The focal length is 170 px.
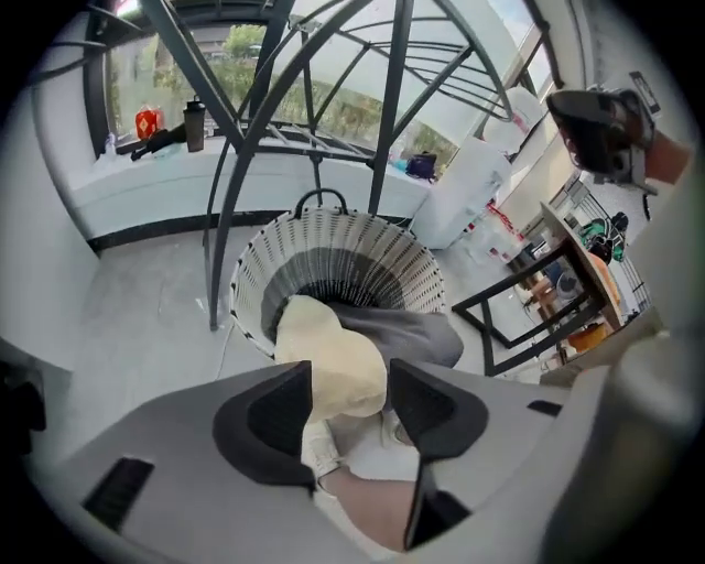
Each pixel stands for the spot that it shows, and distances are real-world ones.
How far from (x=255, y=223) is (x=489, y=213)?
2.025 metres

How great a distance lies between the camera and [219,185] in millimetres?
543

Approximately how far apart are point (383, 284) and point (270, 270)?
0.366 m

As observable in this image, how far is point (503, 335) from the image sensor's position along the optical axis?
39.14 inches

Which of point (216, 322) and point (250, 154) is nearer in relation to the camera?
point (250, 154)

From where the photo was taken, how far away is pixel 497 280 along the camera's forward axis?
5.030 ft

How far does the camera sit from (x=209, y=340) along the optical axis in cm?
43.5

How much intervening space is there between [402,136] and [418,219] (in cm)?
65.3

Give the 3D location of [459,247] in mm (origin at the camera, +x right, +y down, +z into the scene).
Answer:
(1137, -359, 1586)

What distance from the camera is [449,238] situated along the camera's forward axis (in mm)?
1213

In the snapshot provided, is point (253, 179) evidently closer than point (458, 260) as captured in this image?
Yes

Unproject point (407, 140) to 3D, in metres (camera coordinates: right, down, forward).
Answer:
(0.403, -1.062, 1.002)

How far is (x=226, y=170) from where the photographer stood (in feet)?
1.671

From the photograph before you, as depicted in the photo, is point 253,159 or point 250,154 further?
point 253,159

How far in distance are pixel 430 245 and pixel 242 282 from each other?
1263 millimetres

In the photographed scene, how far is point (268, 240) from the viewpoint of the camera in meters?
0.308

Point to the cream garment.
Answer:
[329,346]

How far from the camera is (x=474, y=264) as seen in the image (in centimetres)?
147.7
